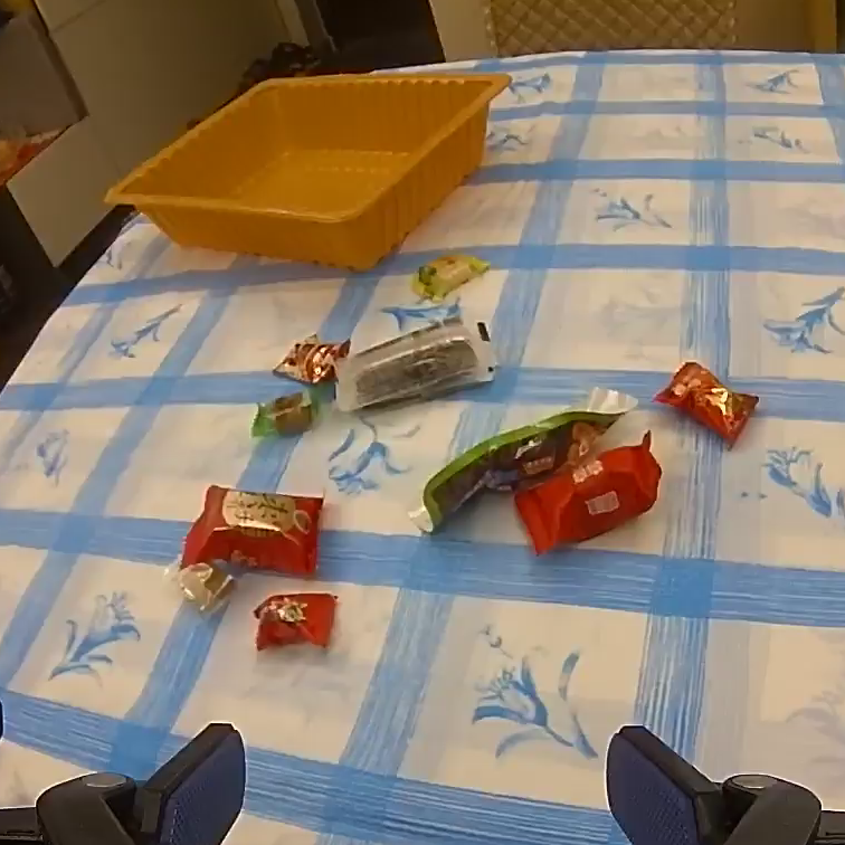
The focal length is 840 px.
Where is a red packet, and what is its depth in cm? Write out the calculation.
Pixel: (592, 496)
Edge pixels: (524, 525), (660, 469)
Span in pixels = √((660 − 524)² + (525 − 469)²) = 147 px
Real span ≈ 6.5 cm
Distance = focal length × real span / span in pixels = 840 × 6.5 / 147 = 37.1 cm
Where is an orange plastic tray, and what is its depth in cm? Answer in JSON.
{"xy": [313, 168], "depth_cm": 67.2}
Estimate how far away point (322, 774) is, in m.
0.33
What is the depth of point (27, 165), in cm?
201.0
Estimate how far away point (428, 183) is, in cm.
54.2
